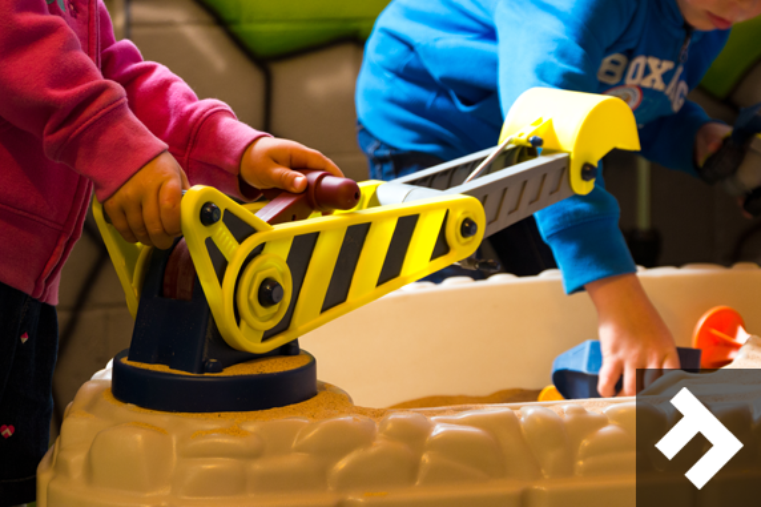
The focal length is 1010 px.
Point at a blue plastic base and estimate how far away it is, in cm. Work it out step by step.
Position in the image: (210, 389)
Edge pixels: (112, 389), (314, 389)
Span in the image = 314 - 112 = 202 px
True span ≈ 14.7 cm
Distance from the camera = focal length * true span / span in the image = 1010 * 14.7 / 202 = 73.5 cm
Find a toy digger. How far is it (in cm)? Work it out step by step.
Position in the image: (333, 253)
Edge pixels: (117, 357), (628, 113)
Span in the image = sqrt((628 - 117)^2 + (357 - 113)^2) = 566 px
True span ≈ 43.5 cm
Distance from the camera = focal length * true span / span in the image = 1010 * 43.5 / 566 = 77.6 cm
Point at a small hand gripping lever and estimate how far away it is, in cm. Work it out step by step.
Position in the image: (310, 198)
Edge pixels: (257, 213), (358, 186)
Span in the image = sqrt((358 - 257)^2 + (213 - 186)^2) = 105 px
True span ≈ 8.1 cm
Distance from the camera = focal length * true span / span in the image = 1010 * 8.1 / 105 = 77.9 cm
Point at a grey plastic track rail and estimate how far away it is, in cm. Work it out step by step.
Position in the image: (490, 186)
Edge pixels: (378, 188), (570, 184)
Span in the image = sqrt((570 - 378)^2 + (188 - 184)^2) = 192 px
True span ≈ 17.3 cm
Distance from the camera = focal length * true span / span in the image = 1010 * 17.3 / 192 = 91.0 cm
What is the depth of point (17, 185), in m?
0.889
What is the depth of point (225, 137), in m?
0.925
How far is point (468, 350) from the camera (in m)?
1.272
